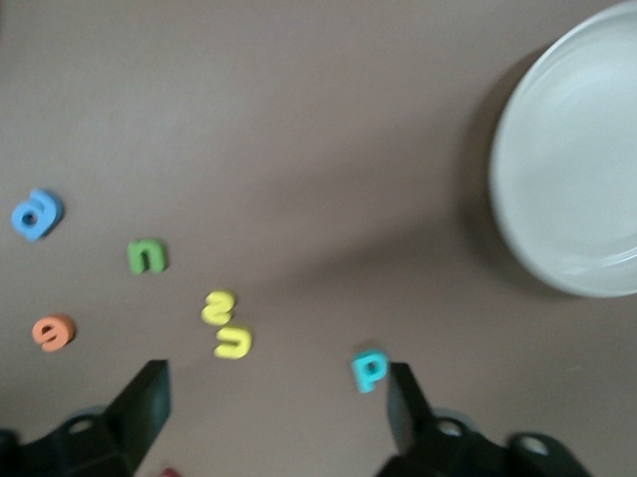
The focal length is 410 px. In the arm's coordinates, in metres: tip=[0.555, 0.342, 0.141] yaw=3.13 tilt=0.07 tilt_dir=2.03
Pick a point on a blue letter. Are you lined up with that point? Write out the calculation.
Blue letter: pixel (37, 214)
Spot straight below the gripper: (286, 271)
Error right in the picture ≈ -0.173 m
Error up in the picture ≈ 0.049 m
Picture right, in the arm's axes = (cos(yaw), sin(yaw)) = (cos(3.13), sin(3.13)) = (-1.000, 0.012)
Picture up, in the arm's axes = (-sin(yaw), cos(yaw)) = (-0.012, -1.000)
Move = error right × picture right + error up × picture up = -0.173 × (-1.000, 0.012) + 0.049 × (-0.012, -1.000) = (0.172, -0.051) m
New position = tip + move = (0.555, 0.342) + (0.172, -0.051) = (0.727, 0.291) m
Length of the move = √(0.172² + (-0.051)²) = 0.179 m
Lined up (within 0.02 m)? 0.179 ≥ 0.02, so no
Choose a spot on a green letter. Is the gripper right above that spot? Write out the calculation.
Green letter: pixel (147, 256)
Spot straight below the gripper: (286, 271)
Error right in the picture ≈ -0.101 m
Error up in the picture ≈ 0.016 m
Picture right, in the arm's axes = (cos(yaw), sin(yaw)) = (cos(3.13), sin(3.13)) = (-1.000, 0.012)
Picture up, in the arm's axes = (-sin(yaw), cos(yaw)) = (-0.012, -1.000)
Move = error right × picture right + error up × picture up = -0.101 × (-1.000, 0.012) + 0.016 × (-0.012, -1.000) = (0.101, -0.017) m
New position = tip + move = (0.555, 0.342) + (0.101, -0.017) = (0.656, 0.325) m
Length of the move = √(0.101² + (-0.017)²) = 0.102 m
Lined up (within 0.02 m)? 0.102 ≥ 0.02, so no
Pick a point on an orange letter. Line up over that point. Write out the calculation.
Orange letter: pixel (54, 331)
Spot straight below the gripper: (286, 271)
Error right in the picture ≈ -0.174 m
Error up in the picture ≈ -0.040 m
Picture right, in the arm's axes = (cos(yaw), sin(yaw)) = (cos(3.13), sin(3.13)) = (-1.000, 0.012)
Picture up, in the arm's axes = (-sin(yaw), cos(yaw)) = (-0.012, -1.000)
Move = error right × picture right + error up × picture up = -0.174 × (-1.000, 0.012) + (-0.040) × (-0.012, -1.000) = (0.174, 0.038) m
New position = tip + move = (0.555, 0.342) + (0.174, 0.038) = (0.729, 0.380) m
Length of the move = √(0.174² + 0.038²) = 0.178 m
Lined up before moving (within 0.02 m)? 0.178 ≥ 0.02, so no
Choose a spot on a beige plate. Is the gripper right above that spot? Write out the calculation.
Beige plate: pixel (575, 183)
Spot straight below the gripper: (286, 271)
Error right in the picture ≈ 0.214 m
Error up in the picture ≈ 0.063 m
Picture right, in the arm's axes = (cos(yaw), sin(yaw)) = (cos(3.13), sin(3.13)) = (-1.000, 0.012)
Picture up, in the arm's axes = (-sin(yaw), cos(yaw)) = (-0.012, -1.000)
Move = error right × picture right + error up × picture up = 0.214 × (-1.000, 0.012) + 0.063 × (-0.012, -1.000) = (-0.215, -0.060) m
New position = tip + move = (0.555, 0.342) + (-0.215, -0.060) = (0.340, 0.282) m
Length of the move = √((-0.215)² + (-0.060)²) = 0.223 m
Lined up (within 0.02 m)? 0.223 ≥ 0.02, so no
